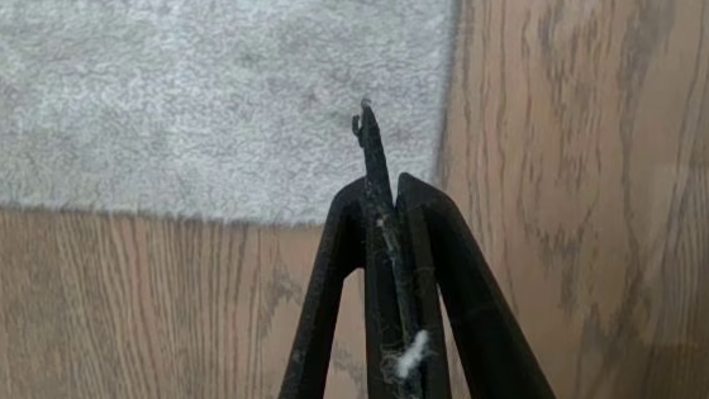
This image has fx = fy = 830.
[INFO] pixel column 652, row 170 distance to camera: 493 mm
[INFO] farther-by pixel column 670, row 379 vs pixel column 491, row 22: 83 mm
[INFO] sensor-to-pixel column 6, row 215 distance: 498 mm
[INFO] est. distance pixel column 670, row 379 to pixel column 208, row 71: 358 mm
